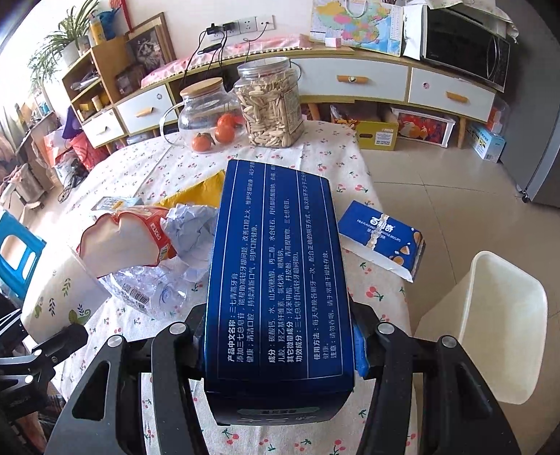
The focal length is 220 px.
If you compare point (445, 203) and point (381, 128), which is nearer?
point (445, 203)

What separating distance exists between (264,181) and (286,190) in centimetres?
1.2

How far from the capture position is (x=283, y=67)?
0.912 feet

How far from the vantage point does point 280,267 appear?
0.092 meters

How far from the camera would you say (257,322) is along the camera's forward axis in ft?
0.256

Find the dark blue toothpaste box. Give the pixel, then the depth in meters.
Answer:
[276, 270], 0.091 meters

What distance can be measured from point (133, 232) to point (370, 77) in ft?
3.002

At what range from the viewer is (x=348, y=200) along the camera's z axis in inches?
11.11

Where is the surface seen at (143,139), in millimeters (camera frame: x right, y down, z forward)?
(-780, -502, 1031)

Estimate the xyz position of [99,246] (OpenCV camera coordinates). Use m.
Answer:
(-0.167, 0.016, 0.156)

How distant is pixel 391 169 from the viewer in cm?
76.9

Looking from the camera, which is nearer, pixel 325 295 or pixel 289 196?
pixel 325 295

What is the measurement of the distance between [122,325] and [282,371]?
0.246 meters

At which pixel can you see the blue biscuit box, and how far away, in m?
(381, 237), 0.221 m

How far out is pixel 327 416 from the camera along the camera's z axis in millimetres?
75

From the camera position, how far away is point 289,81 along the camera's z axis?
300 mm

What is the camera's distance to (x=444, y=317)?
28.7 cm

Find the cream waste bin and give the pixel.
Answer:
[501, 320]

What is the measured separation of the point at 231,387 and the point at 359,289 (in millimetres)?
175

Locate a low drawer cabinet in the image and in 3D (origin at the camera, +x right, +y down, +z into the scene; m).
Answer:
(356, 81), at (0.296, -0.573, 0.703)

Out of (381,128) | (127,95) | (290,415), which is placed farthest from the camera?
(127,95)
